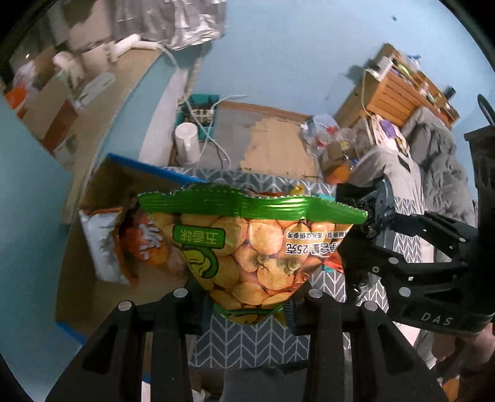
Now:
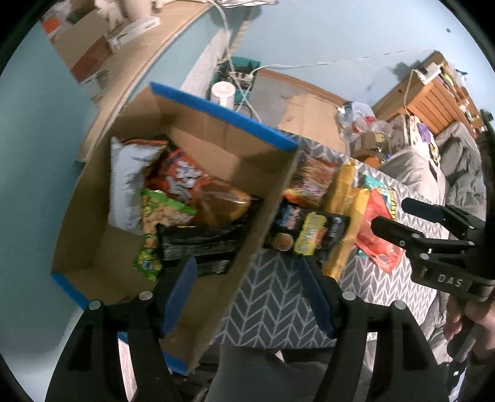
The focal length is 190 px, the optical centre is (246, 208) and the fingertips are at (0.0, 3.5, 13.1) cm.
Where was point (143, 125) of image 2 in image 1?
[105, 194]
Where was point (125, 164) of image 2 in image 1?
[95, 233]
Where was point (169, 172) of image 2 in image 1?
[135, 231]
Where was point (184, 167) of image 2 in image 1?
[146, 226]
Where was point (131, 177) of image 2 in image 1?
[103, 242]
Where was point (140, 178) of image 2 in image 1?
[111, 241]
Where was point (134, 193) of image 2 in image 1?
[110, 254]
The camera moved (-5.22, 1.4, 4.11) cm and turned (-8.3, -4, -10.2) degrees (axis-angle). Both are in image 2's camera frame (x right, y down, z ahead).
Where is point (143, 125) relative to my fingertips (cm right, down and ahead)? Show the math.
Match in image 1: (105, 194)
Lens distortion: too large to triangulate
Depth by eye ~ 23.5 cm
Right of the camera ~ -15.4 cm
Down from the camera ~ -12.4 cm
From the fingertips = (right, down, depth) - fingertips = (-15.4, -12.4, 23.5) - (0.0, 3.5, 13.1) = (-15.4, -15.9, 10.4) cm
Between the fingers? no
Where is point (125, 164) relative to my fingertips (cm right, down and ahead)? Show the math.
Match in image 1: (95, 233)
Lens distortion: too large to triangulate
Depth by eye ~ 18.0 cm
Right of the camera ~ -13.7 cm
Down from the camera ~ -4.9 cm
From the fingertips = (right, down, depth) - fingertips = (-13.7, -4.9, 18.0) - (0.0, 3.5, 13.1) = (-13.7, -8.4, 4.9) cm
Between the fingers? no
